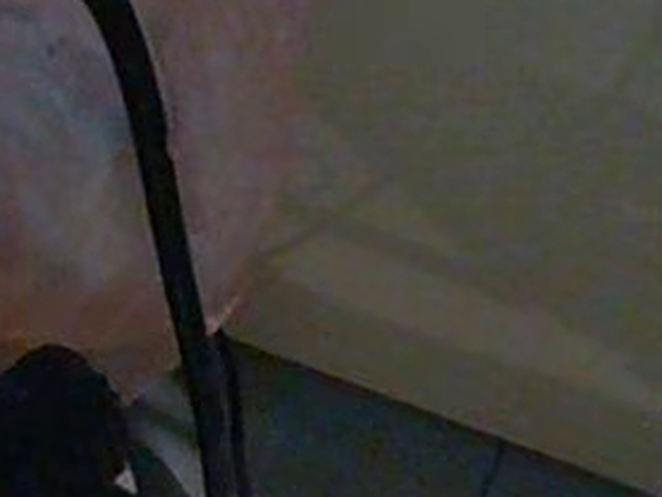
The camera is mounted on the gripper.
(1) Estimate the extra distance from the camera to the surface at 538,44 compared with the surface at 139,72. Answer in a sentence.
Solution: It's 14.8 centimeters deeper.
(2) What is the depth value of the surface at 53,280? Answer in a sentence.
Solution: Its depth is about 18.9 centimeters.
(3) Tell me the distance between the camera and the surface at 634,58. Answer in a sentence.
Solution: The camera is 30.4 centimeters from the surface at 634,58.
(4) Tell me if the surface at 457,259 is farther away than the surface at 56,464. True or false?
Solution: True.
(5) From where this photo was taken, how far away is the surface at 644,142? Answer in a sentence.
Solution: It's about 33.6 centimeters away.
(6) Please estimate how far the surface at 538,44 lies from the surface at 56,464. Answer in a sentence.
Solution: It comes to 26.4 centimeters.
